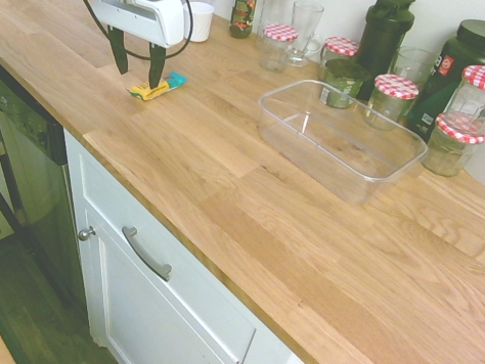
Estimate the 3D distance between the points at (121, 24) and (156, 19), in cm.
9.2
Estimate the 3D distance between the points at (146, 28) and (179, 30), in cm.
5.7
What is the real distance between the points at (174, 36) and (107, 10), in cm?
15.2
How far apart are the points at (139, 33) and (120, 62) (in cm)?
10.6
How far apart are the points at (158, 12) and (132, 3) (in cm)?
6.7
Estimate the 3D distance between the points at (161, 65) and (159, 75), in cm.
1.9
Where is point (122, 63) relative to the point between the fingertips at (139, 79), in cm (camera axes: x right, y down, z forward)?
-3.4, -3.0, 0.5
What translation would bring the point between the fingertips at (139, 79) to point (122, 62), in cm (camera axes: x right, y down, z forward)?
-3.4, -3.2, 0.4
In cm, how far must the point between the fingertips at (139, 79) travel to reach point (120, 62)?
4.8
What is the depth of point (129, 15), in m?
0.669
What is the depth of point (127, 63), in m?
0.773
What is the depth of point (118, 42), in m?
0.734
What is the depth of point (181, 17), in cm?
63.3
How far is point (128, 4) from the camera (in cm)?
66.2
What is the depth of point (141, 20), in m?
0.654
